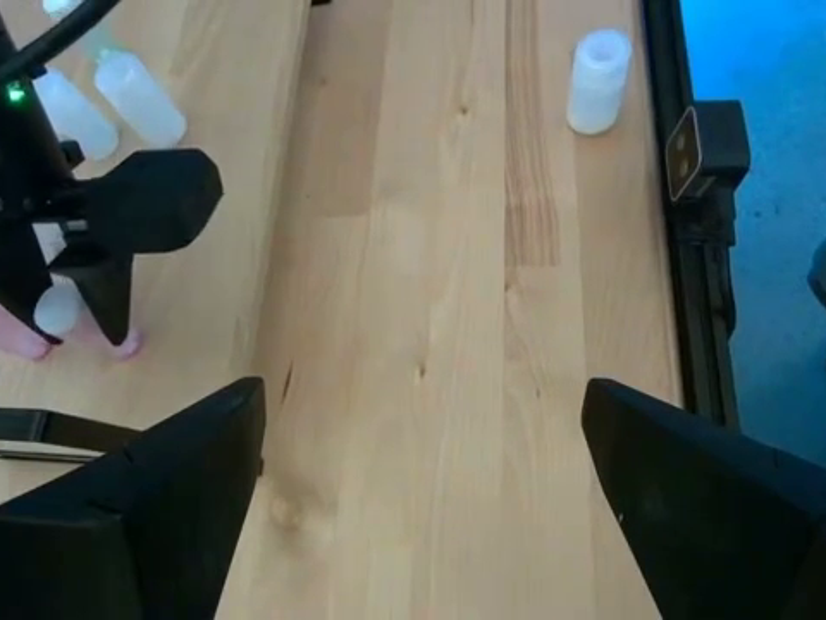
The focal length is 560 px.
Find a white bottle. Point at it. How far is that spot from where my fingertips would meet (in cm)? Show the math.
Where the fingertips would meet: at (423, 412), depth ≈ 11.0 cm
White bottle: at (601, 57), depth ≈ 33.0 cm
Forward = object depth - fingertip depth = 33.0 - 11.0 = 22.0 cm
Right of the fingertips ≈ 12.7 cm
Down from the fingertips ≈ -17.3 cm
Straight-line distance = √(forward² + right² + down²) = √(22.0² + 12.7² + (-17.3)²) = 30.7 cm
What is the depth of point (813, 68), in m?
1.27
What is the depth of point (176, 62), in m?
0.43
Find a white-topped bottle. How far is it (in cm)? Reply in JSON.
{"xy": [62, 317], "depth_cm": 29.1}
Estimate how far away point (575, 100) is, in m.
0.36
